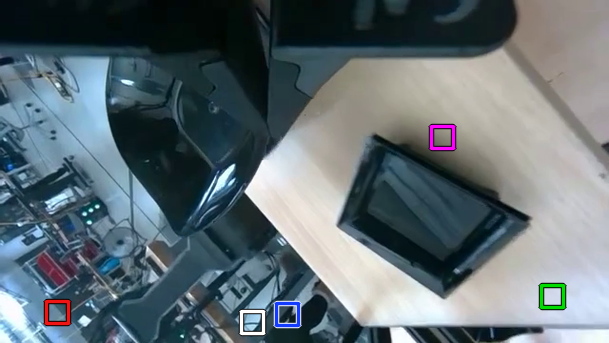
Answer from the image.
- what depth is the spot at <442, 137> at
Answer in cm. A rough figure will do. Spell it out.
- thirteen centimetres
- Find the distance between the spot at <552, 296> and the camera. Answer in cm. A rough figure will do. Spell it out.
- thirteen centimetres
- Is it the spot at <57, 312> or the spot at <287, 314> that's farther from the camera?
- the spot at <57, 312>
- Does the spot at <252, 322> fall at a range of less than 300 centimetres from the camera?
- yes
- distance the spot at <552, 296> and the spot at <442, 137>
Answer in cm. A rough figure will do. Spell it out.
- nine centimetres
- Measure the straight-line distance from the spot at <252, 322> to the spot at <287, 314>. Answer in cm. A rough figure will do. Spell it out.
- twenty centimetres
